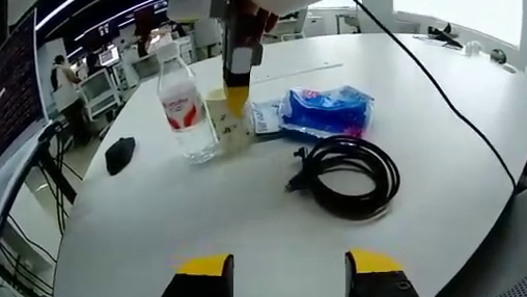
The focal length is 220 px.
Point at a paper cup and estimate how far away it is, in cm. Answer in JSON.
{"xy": [233, 131], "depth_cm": 30.4}
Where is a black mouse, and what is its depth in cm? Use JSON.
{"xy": [118, 155], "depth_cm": 31.8}
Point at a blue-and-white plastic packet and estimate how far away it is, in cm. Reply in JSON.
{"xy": [319, 113], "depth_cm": 32.3}
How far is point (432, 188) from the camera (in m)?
0.222
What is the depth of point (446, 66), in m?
0.621
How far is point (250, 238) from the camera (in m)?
0.204
